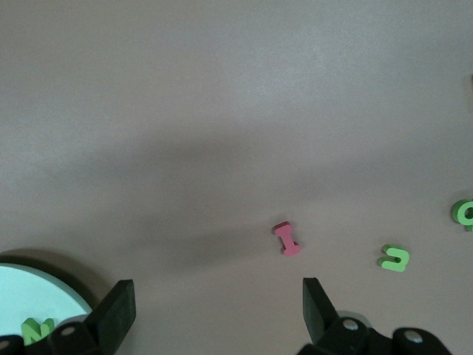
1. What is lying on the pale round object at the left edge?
a green letter N
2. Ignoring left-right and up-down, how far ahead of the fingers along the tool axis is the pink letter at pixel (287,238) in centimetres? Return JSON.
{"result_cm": 11.0}
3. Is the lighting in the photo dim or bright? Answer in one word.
Dim
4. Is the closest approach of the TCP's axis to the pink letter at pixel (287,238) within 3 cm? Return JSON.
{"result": false}
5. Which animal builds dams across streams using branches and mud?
a beaver
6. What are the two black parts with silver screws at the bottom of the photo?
the gripper's fingers
